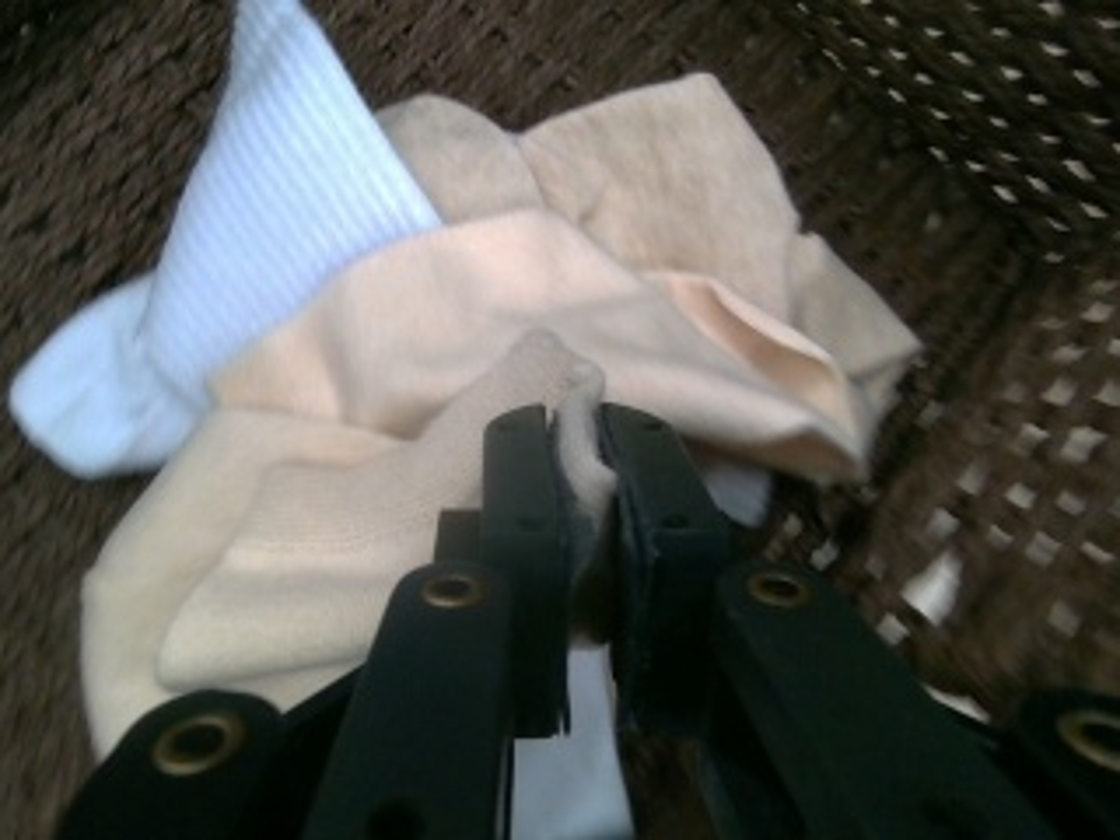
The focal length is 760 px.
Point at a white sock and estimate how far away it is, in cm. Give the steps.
Position in the image: (302, 197)
Endpoints: (11, 396), (358, 97)
Apparent span = √((358 − 11)² + (396 − 97)²) = 458 px
Physical span ≈ 10.3 cm
Distance = focal length × physical span ÷ apparent span = 760 × 10.3 ÷ 458 = 17.1 cm
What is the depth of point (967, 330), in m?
0.23
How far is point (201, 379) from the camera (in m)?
0.16
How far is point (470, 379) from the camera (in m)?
0.14
